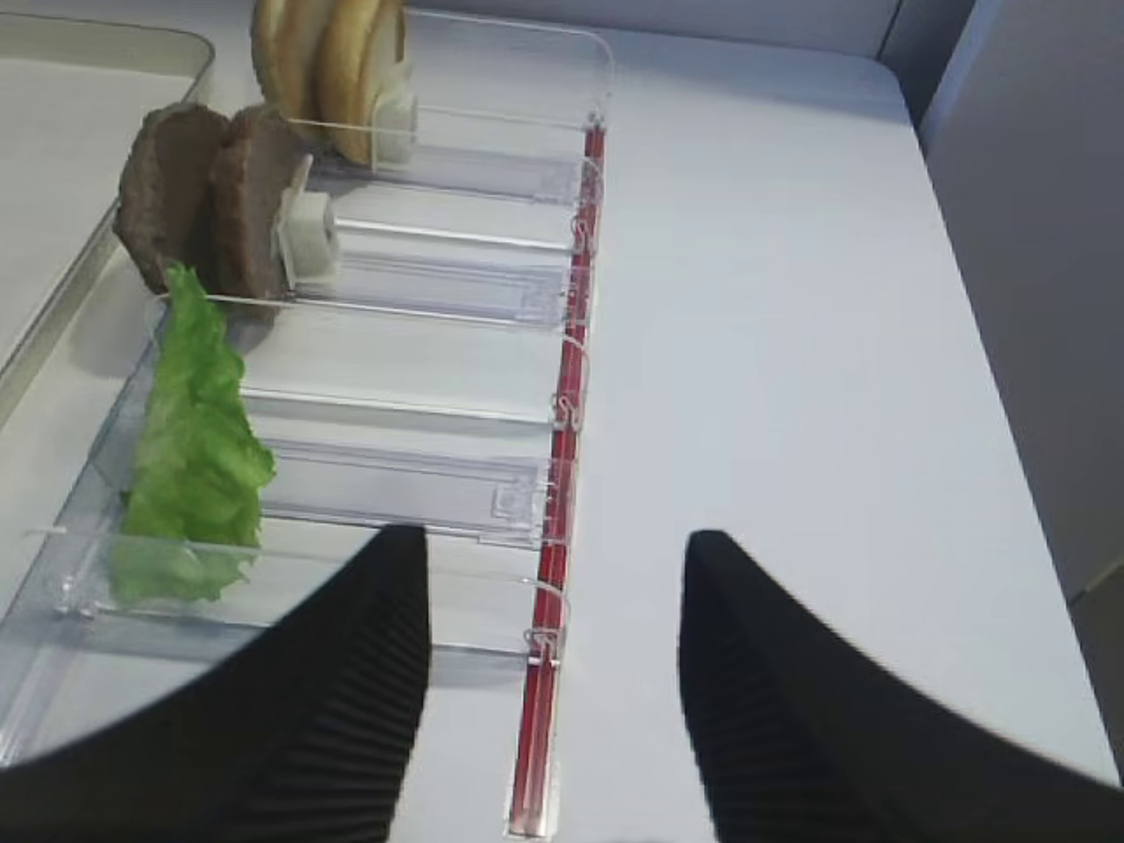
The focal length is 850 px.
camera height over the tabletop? approximately 296 mm
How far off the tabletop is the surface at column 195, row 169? approximately 73 mm
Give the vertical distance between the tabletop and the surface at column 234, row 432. approximately 79 mm
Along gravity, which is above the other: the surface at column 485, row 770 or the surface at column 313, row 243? the surface at column 313, row 243
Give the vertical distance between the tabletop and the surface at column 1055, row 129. approximately 20 mm
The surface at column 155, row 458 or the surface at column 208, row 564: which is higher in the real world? the surface at column 155, row 458
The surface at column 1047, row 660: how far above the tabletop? approximately 0 mm
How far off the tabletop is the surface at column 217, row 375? approximately 89 mm
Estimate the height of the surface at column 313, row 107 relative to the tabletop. approximately 42 mm
